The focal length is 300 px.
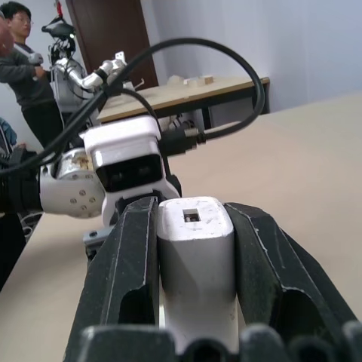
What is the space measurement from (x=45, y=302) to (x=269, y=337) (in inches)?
9.72

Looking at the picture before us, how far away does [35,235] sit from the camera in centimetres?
36.8

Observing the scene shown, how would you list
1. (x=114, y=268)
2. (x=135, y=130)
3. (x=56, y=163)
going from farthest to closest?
1. (x=56, y=163)
2. (x=135, y=130)
3. (x=114, y=268)

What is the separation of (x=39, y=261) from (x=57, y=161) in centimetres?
11.7

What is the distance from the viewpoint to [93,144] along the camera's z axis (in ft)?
0.597

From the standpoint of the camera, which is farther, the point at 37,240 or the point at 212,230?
the point at 37,240

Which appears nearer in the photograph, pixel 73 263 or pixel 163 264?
pixel 163 264

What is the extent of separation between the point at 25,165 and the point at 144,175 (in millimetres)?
83

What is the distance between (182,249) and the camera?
8.0 centimetres

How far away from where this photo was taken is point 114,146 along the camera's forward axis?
0.184 m

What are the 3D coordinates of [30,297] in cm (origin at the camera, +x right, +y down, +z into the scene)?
(-13.3, 10.3, 25.8)

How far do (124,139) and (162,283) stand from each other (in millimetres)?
115

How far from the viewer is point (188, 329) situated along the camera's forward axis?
92 mm

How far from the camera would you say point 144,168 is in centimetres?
20.0

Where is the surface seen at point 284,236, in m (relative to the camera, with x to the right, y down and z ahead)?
(0.024, 0.013, 0.071)

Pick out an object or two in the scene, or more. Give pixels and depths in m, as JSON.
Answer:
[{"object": "white charger", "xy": [194, 261], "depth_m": 0.081}]

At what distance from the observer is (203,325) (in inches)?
3.59

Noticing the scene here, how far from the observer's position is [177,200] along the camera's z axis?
0.098 metres
